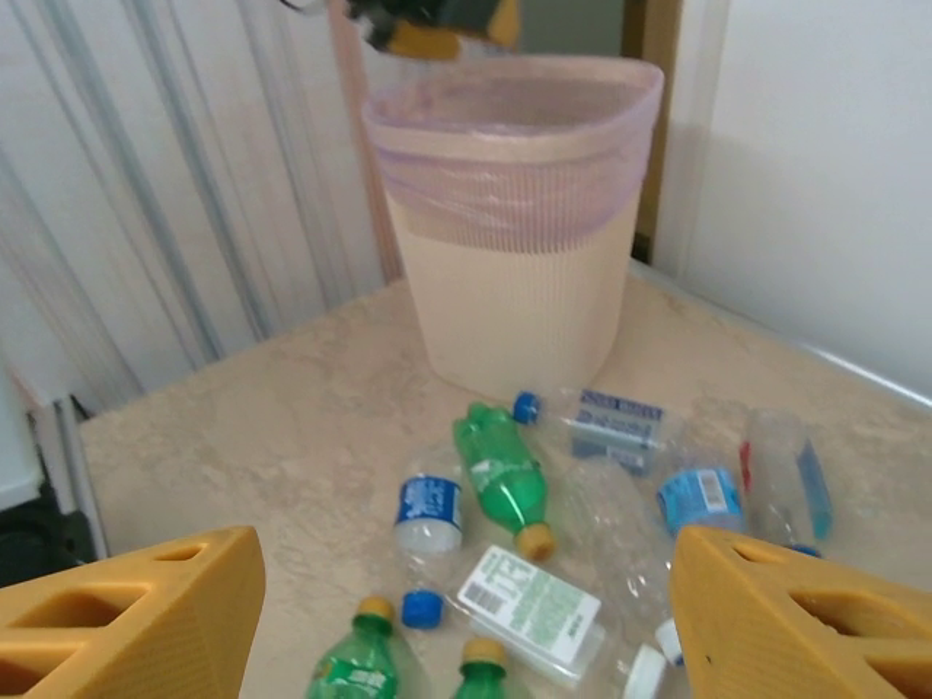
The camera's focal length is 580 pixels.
Vertical direction in the photo, the bin at x=513, y=156 to the green bottle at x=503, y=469: down.
Best lateral move for the gripper to clear the bin at x=513, y=156: left.
As viewed by the camera, the gripper fingers sit, relative to the green bottle, on the left.
